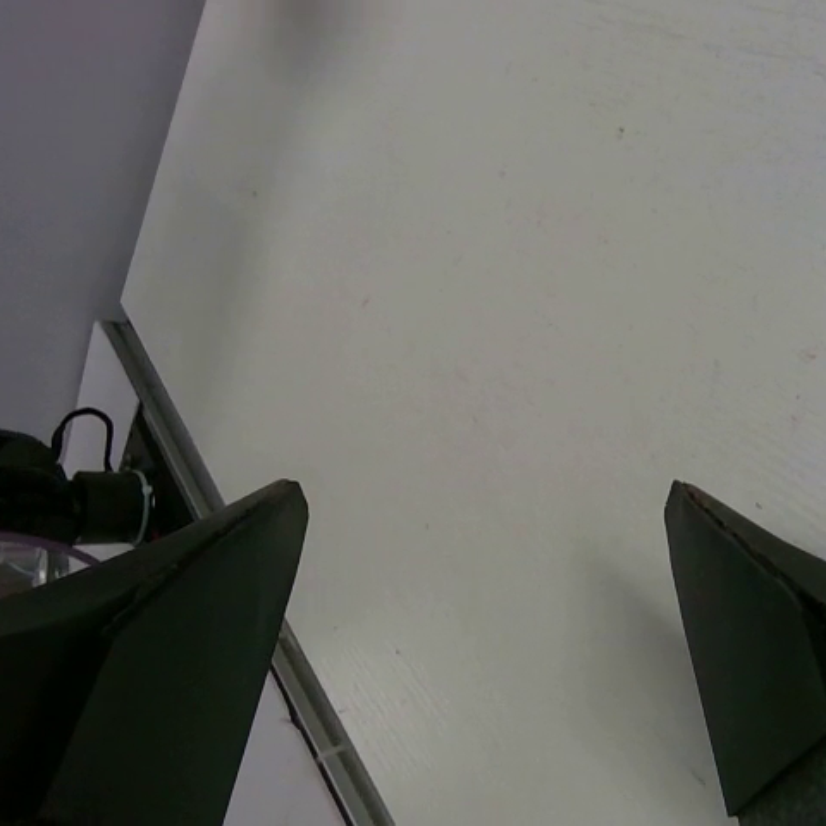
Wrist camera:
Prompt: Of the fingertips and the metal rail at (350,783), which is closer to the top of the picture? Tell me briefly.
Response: The fingertips are nearer the top of the picture than the metal rail at (350,783).

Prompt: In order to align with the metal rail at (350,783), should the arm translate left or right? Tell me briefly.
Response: Aligning the TCP with the metal rail at (350,783) requires a shift to the left.

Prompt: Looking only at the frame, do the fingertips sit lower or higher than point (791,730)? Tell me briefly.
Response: The fingertips are higher in the frame.

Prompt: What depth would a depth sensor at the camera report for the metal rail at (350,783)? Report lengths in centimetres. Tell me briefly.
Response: From the viewpoint of this photo, the metal rail at (350,783) is 36.8 centimetres away.

